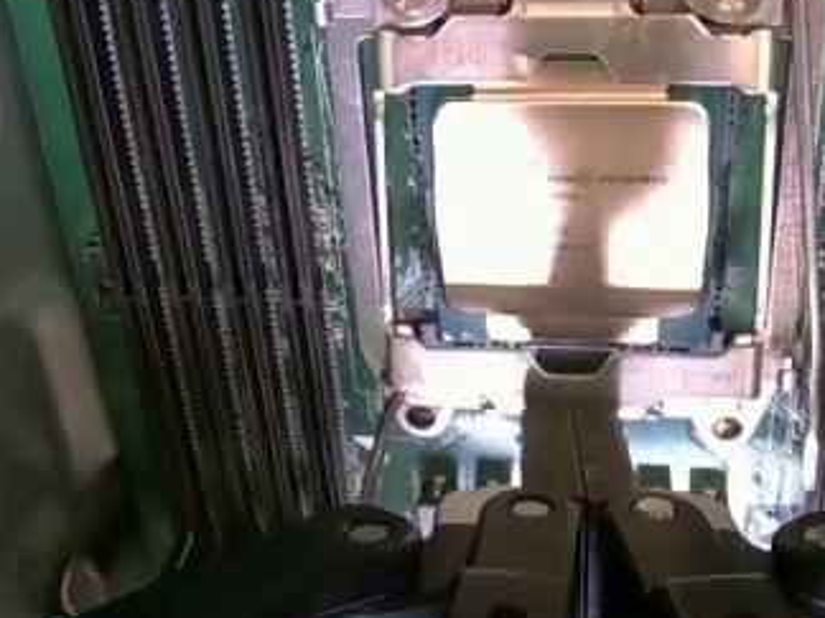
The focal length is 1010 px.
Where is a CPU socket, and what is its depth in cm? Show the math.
Location: (579, 113)
Edge pixels: (335, 142), (814, 130)
Size in the image = sqrt((814 - 335)^2 + (142 - 130)^2) = 479 px
Actual size ≈ 7.6 cm
Distance = focal length * actual size / size in the image = 1010 * 7.6 / 479 = 16.0 cm
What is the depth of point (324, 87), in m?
0.162
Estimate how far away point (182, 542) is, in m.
0.206
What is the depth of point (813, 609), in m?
0.099
